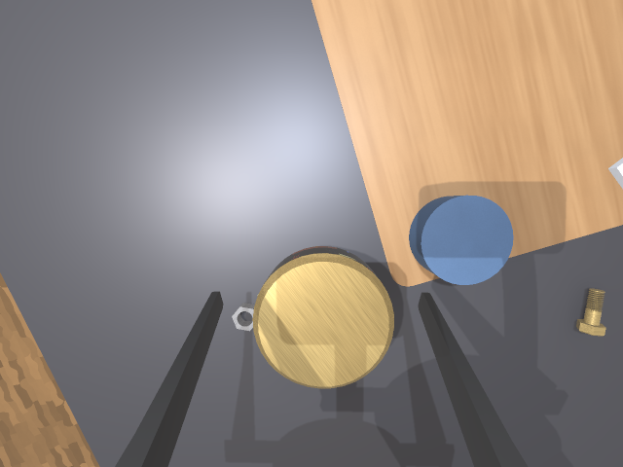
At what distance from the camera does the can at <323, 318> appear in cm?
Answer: 16
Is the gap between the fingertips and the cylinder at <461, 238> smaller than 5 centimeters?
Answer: No
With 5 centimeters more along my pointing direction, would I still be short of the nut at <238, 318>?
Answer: No
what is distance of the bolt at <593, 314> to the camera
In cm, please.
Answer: 19
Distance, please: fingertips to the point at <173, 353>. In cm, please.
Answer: 14
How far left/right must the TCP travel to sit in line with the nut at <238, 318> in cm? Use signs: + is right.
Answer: -6
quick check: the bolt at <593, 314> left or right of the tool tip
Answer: right
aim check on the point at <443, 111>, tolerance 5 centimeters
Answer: No
